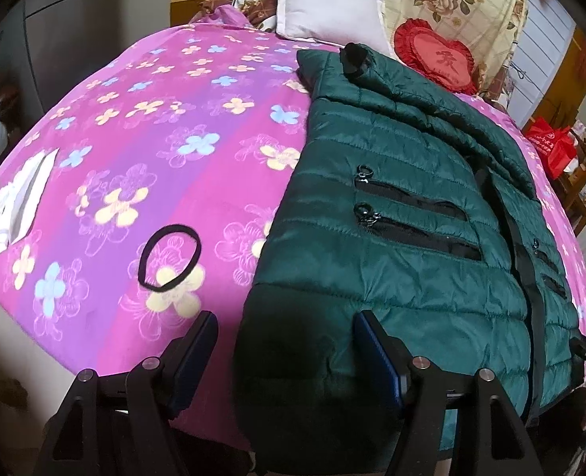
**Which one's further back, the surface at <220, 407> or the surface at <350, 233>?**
surface at <350, 233>

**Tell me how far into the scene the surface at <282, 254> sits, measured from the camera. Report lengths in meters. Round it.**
0.13

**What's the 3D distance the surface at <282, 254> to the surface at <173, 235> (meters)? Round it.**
0.08

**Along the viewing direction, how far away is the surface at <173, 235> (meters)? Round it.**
0.15

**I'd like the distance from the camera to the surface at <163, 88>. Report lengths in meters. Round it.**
0.27

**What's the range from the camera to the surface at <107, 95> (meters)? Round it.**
0.26

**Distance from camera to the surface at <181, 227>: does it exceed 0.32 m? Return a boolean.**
False

